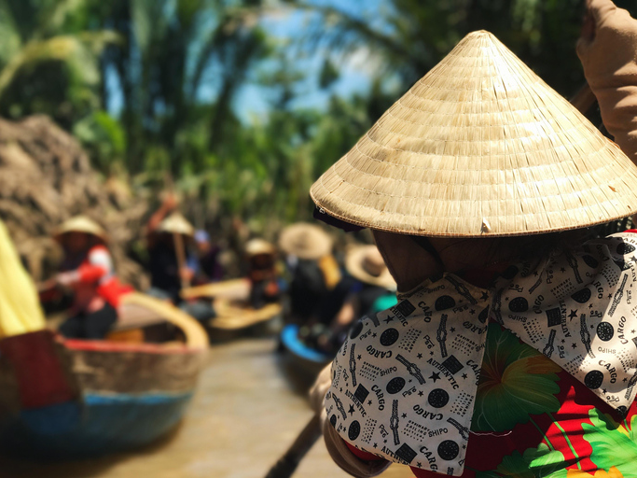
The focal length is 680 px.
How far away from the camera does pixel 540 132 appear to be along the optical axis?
3.45 ft

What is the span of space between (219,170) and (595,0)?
41.9ft

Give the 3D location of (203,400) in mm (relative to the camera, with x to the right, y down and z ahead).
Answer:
(-1166, 1645, 6885)

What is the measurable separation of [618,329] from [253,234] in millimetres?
12510

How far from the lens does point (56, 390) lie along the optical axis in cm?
445

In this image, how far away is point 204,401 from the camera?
270 inches

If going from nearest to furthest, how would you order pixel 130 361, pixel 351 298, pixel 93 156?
1. pixel 130 361
2. pixel 351 298
3. pixel 93 156

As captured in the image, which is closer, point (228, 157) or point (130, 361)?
point (130, 361)

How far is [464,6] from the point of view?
8.13 m

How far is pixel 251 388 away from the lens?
7.26 m

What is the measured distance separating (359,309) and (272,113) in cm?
1072

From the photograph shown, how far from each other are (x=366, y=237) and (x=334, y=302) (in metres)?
7.27

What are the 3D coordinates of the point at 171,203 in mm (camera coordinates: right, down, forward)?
(-1909, -453, 8781)

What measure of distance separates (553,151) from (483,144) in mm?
110

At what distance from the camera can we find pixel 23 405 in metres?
4.37

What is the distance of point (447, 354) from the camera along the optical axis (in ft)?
3.37

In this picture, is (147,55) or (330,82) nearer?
(147,55)

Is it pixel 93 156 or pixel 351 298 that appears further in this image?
pixel 93 156

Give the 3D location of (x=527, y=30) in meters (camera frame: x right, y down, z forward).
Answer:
(2.28, -2.28, 7.35)

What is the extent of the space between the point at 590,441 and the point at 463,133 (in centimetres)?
52

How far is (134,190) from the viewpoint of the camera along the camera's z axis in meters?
12.5

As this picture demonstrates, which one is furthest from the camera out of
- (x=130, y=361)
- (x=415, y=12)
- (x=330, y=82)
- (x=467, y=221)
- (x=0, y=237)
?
(x=330, y=82)

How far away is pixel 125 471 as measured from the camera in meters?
5.07
